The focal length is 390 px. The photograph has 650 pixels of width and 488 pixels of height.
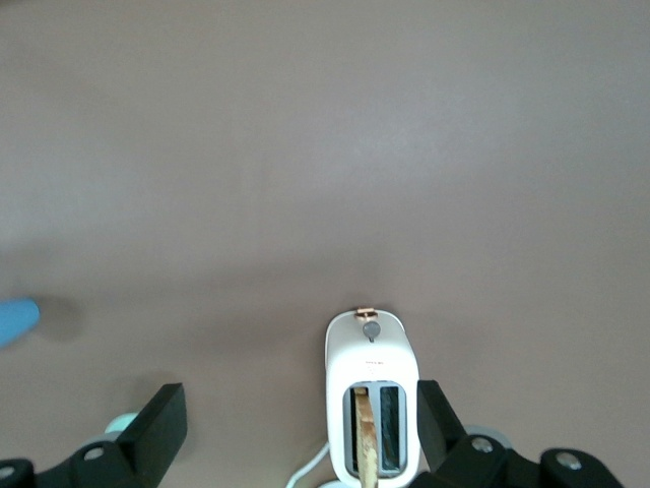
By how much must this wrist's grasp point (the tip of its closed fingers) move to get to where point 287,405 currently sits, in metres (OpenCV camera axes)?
(-0.062, 0.231, 0.552)

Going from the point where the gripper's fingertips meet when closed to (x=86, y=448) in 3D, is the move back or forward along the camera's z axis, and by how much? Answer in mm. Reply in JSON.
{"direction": "back", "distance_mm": 51}

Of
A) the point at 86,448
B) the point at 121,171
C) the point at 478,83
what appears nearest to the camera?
the point at 86,448

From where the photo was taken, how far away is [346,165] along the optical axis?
0.65 metres

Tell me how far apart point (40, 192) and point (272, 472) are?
65.7 centimetres

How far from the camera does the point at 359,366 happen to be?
0.52 metres

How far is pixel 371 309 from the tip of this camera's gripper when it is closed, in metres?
0.50

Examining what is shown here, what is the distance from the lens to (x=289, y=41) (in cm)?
62.5

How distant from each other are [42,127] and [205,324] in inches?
17.13

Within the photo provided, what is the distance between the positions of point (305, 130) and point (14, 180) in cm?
51.3

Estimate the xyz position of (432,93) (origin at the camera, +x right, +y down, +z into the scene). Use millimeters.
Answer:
(168, -244, 627)

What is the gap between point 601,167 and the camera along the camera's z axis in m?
0.63

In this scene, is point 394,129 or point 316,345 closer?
point 394,129

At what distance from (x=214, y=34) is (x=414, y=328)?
0.59m

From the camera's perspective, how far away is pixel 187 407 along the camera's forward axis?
0.72 metres

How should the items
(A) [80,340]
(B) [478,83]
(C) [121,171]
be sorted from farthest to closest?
(A) [80,340], (C) [121,171], (B) [478,83]

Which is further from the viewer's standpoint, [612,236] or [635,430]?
[635,430]

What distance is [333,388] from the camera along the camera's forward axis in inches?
20.88

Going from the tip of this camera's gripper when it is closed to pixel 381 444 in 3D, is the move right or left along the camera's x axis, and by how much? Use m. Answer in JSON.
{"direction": "right", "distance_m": 0.088}

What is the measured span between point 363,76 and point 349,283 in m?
0.34

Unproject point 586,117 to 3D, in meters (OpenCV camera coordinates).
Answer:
(0.414, -0.205, 0.622)

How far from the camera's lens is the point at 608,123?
0.62m

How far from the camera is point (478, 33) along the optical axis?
2.005 ft

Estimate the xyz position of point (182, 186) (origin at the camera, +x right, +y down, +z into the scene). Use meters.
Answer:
(-0.247, -0.100, 0.666)

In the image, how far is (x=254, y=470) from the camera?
739mm

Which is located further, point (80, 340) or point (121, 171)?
point (80, 340)

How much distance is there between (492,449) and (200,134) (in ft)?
2.13
